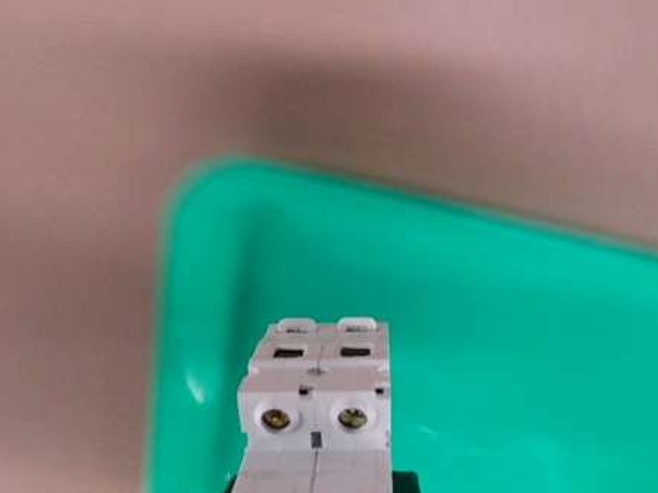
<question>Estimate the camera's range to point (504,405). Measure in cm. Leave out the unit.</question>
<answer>28.4</answer>
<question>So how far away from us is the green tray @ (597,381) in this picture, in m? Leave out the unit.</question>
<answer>0.272</answer>
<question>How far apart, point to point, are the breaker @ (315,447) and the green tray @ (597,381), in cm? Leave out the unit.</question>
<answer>19.2</answer>
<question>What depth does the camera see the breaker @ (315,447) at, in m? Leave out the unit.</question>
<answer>0.136</answer>
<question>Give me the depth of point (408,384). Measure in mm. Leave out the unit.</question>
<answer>289</answer>
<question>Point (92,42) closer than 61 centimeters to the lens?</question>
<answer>yep</answer>
